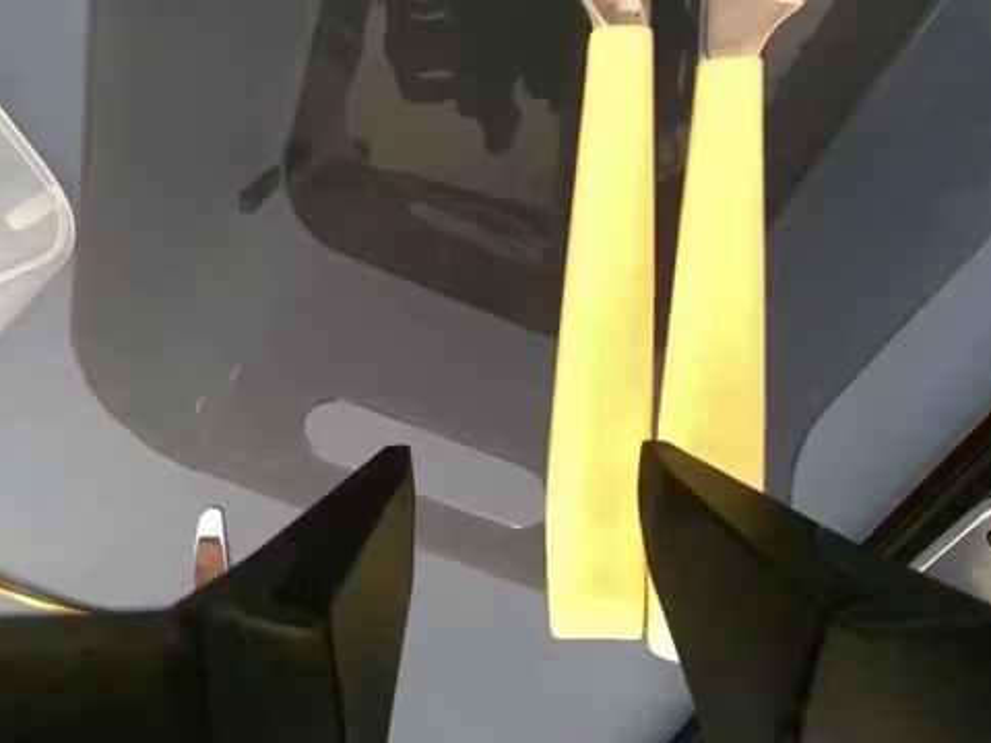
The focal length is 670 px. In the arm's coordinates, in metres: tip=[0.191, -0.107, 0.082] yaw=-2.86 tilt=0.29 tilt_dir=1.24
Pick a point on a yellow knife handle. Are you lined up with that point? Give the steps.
Yellow knife handle: at (605, 349)
Where the gripper would land: (551, 262)
Gap right in the picture: about 0.013 m
Gap up in the picture: about 0.018 m, after correcting for the viewing angle (in raw pixels, the point is below the landing spot)
Picture right, in the arm's axes = (cos(yaw), sin(yaw)) = (cos(-2.86), sin(-2.86)) = (-0.961, -0.278)
Picture up, in the arm's axes = (-sin(yaw), cos(yaw)) = (0.278, -0.961)
Move = gap right * picture right + gap up * picture up = 0.013 * (-0.961, -0.278) + 0.018 * (0.278, -0.961) = (-0.007, -0.021) m
New position = tip + move = (0.191, -0.107) + (-0.007, -0.021) = (0.184, -0.128) m
Length of the move = sqrt((-0.007)^2 + (-0.021)^2) = 0.022 m
Lined up (within 0.02 m)? 0.022 >= 0.02, so no
